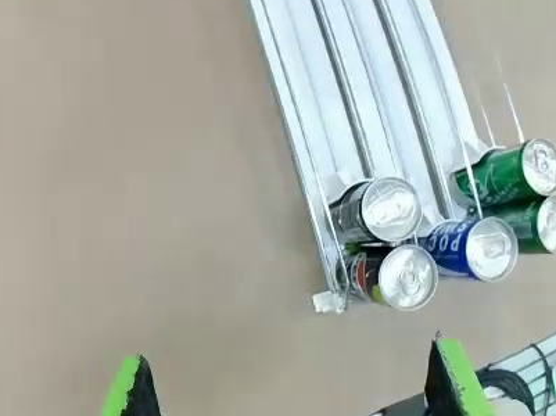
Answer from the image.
**So how far away from us is point (x=347, y=325) in this picture? Tell me briefly.**
Point (x=347, y=325) sits about 50.1 centimeters away.

**Give me the depth of point (x=89, y=341). Tell me briefly.**
It's about 45.0 centimeters away.

**How far does the camera sit from point (x=2, y=125)? Tell me briefly.**
It's roughly 45.1 centimeters from the lens.

**Tell me how far into the scene point (x=114, y=46) sits, measured from the camera. Tell me briefly.**
It's about 47.9 centimeters away.

**Can you tell how far point (x=383, y=383) is from the camera? Tell me briefly.**
Roughly 50.3 centimeters from the viewpoint.

**At what distance from the camera does point (x=136, y=149) appear? Tell me briefly.**
Around 47.5 centimeters.

